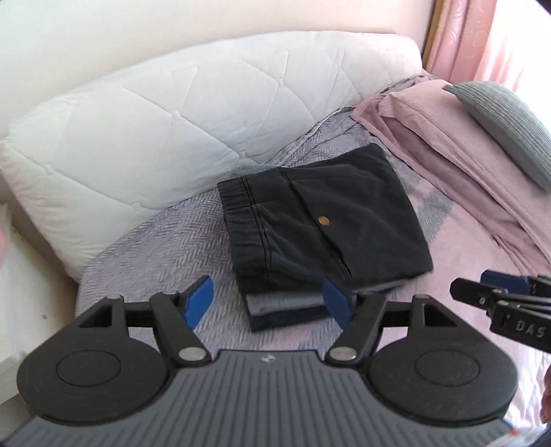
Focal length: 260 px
the grey folded garment located at (286,303) camera distance = 33.0 centimeters
the folded black pants located at (320,224) camera distance = 33.4 centimeters
the white quilted cushion located at (155,131) camera distance = 36.4 centimeters
pixel (149,41) camera distance = 41.3 centimeters
pixel (60,138) camera distance = 27.7 centimeters
pixel (196,211) camera distance = 45.6 centimeters
Euclidean distance the grey folded garment located at (286,303) to pixel (375,176) = 24.7 centimeters
sensor-to-pixel (59,221) distance = 32.8 centimeters
